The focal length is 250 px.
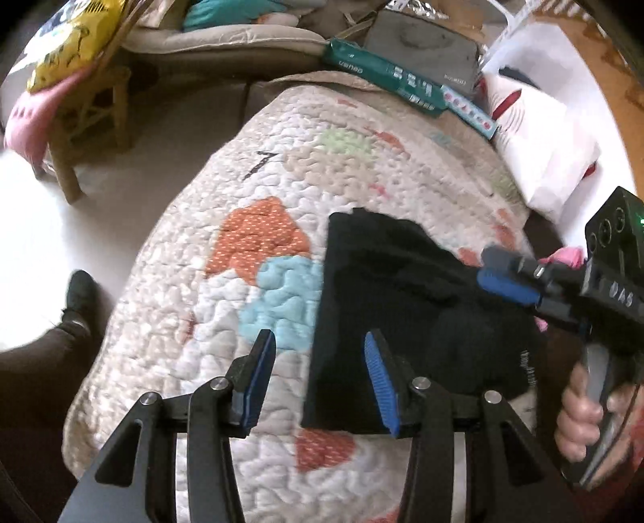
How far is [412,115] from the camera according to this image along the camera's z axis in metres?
0.506

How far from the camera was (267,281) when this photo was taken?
0.191 meters

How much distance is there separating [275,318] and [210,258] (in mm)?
74

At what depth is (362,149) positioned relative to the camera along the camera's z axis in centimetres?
33.9

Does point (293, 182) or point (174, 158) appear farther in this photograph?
point (174, 158)

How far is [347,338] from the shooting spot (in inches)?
6.71

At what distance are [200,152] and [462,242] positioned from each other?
2.576 ft

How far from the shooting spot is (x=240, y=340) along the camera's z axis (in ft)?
0.528

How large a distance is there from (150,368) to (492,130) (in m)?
0.889

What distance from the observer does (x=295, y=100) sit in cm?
37.0

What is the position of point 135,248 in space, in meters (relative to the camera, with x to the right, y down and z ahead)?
(-0.443, -0.052, 0.470)

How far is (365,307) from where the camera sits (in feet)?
0.619

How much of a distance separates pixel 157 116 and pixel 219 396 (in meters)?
1.097

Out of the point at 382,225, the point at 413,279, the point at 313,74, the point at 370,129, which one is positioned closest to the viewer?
the point at 413,279

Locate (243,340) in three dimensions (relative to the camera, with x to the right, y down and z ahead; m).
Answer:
(-0.053, 0.049, 0.161)

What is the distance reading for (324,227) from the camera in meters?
0.236

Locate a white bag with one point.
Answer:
(539, 133)

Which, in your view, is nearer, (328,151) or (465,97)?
(328,151)

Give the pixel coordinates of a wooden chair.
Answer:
[85,117]

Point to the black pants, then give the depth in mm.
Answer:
(403, 306), 200 mm

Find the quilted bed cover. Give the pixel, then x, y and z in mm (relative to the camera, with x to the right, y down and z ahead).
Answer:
[282, 189], at (-40, -84, 245)
